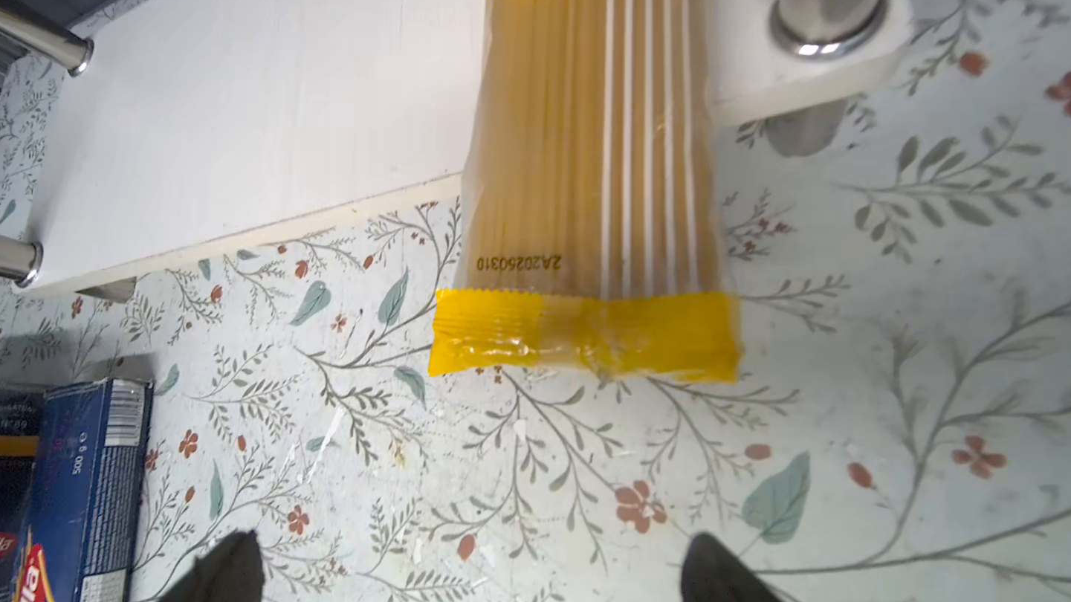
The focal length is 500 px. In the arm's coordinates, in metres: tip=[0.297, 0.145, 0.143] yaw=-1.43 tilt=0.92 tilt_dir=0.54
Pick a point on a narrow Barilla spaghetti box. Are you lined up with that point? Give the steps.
Narrow Barilla spaghetti box: pixel (77, 533)
Spot straight below the gripper: (608, 513)
Error right in the image ≈ -0.307 m
Error up in the image ≈ -0.017 m
Image right, in the arm's axes = (cos(yaw), sin(yaw)) = (cos(-1.43), sin(-1.43)) = (0.140, -0.990)
Image up, in the arm's axes = (-sin(yaw), cos(yaw)) = (0.990, 0.140)
Move = error right × image right + error up × image up = -0.307 × (0.140, -0.990) + (-0.017) × (0.990, 0.140) = (-0.060, 0.302) m
Target = tip + move = (0.297, 0.145) + (-0.060, 0.302) = (0.237, 0.447) m
Distance to move = √((-0.060)² + 0.302²) = 0.308 m
Lined up (within 0.02 m)? 0.308 ≥ 0.02, so no
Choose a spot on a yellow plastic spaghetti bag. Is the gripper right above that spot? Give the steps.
Yellow plastic spaghetti bag: pixel (593, 276)
Spot straight below the gripper: (608, 513)
Error right in the image ≈ 0.022 m (measured parallel to the ground, though from here the point appears left of the landing spot)
Error up in the image ≈ 0.062 m
Image right, in the arm's axes = (cos(yaw), sin(yaw)) = (cos(-1.43), sin(-1.43)) = (0.140, -0.990)
Image up, in the arm's axes = (-sin(yaw), cos(yaw)) = (0.990, 0.140)
Move = error right × image right + error up × image up = 0.022 × (0.140, -0.990) + 0.062 × (0.990, 0.140) = (0.064, -0.013) m
Target = tip + move = (0.297, 0.145) + (0.064, -0.013) = (0.361, 0.132) m
Distance to move = √(0.064² + (-0.013)²) = 0.065 m
Lined up (within 0.02 m)? 0.065 ≥ 0.02, so no
